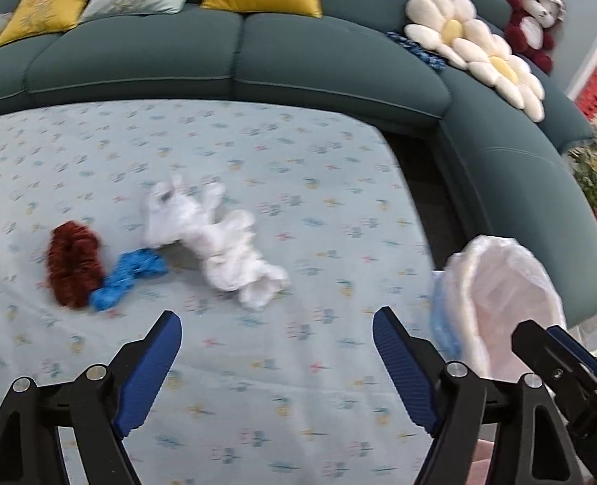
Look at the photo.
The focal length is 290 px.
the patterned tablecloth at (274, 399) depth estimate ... 0.23 m
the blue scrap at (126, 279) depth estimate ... 0.23 m
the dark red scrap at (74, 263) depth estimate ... 0.22 m
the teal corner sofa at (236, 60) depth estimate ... 0.66 m
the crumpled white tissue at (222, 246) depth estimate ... 0.25 m
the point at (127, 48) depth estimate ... 0.58 m
